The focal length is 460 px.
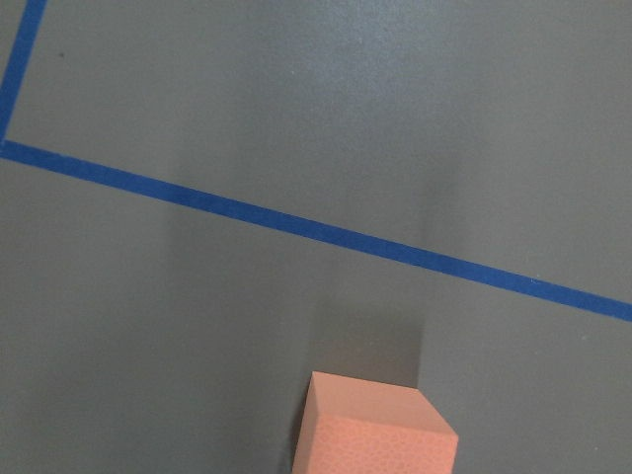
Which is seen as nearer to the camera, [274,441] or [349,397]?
[349,397]

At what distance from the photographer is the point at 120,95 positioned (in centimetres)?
24.5

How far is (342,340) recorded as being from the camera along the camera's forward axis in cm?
25.3

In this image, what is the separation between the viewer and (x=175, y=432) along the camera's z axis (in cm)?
24.5

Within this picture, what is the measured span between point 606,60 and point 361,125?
0.150m

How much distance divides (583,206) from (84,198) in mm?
279

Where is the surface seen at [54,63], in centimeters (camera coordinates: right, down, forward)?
(-13.9, -9.2, 24.2)

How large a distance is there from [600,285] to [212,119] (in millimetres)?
241

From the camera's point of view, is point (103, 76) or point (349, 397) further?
point (103, 76)

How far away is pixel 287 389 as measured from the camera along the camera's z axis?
0.250 metres

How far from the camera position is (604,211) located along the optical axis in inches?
10.41

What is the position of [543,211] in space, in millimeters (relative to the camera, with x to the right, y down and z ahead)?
(131, -14, 262)

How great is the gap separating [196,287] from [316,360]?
0.253ft

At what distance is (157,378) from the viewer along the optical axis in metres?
0.245

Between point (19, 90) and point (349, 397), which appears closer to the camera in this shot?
point (349, 397)

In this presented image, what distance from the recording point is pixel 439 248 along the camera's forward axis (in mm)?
257

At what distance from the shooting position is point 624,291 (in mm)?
265

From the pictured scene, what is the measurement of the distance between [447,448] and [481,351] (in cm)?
8.1

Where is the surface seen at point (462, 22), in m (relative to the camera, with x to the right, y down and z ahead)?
(0.083, -0.121, 0.259)

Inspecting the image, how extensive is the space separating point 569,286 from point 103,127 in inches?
10.83

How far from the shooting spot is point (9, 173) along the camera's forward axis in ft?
0.787
